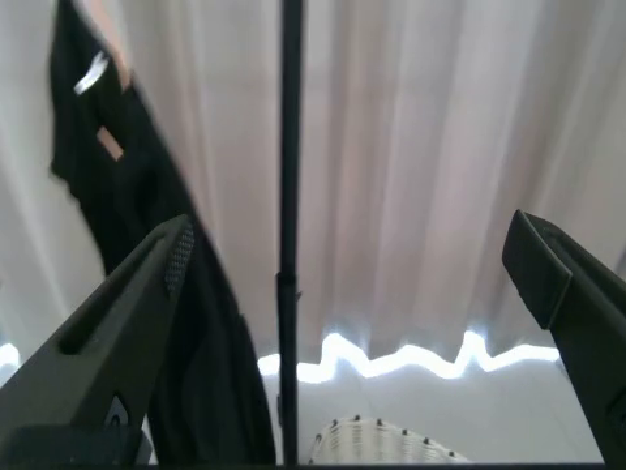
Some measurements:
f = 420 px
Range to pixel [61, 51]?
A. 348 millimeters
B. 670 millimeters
A.
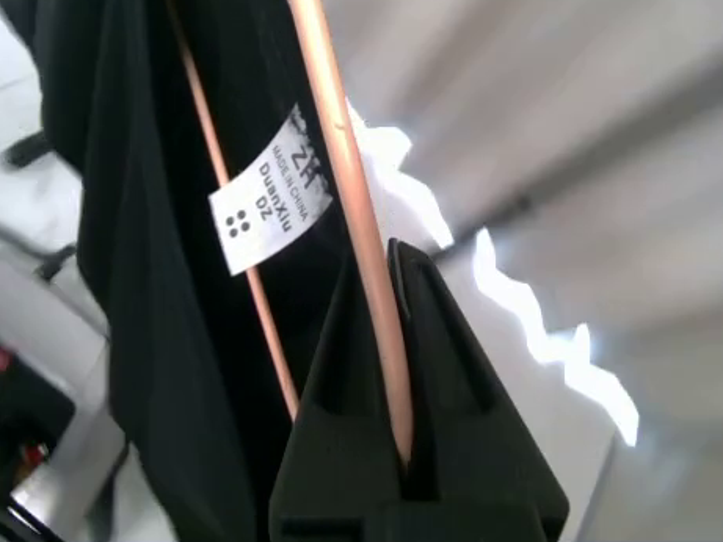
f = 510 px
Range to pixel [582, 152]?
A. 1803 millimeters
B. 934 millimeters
B.
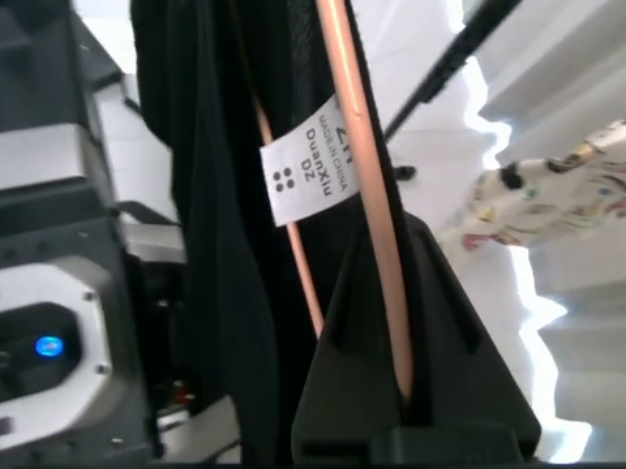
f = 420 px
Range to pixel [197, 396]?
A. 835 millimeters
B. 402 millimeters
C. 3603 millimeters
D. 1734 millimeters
A.
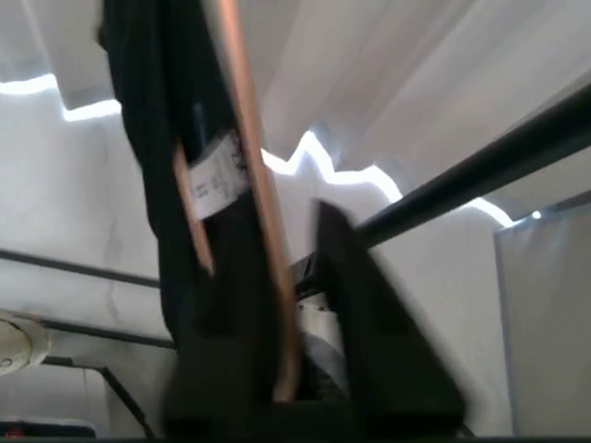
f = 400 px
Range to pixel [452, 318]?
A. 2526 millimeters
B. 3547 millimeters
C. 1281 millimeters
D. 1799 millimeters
C.
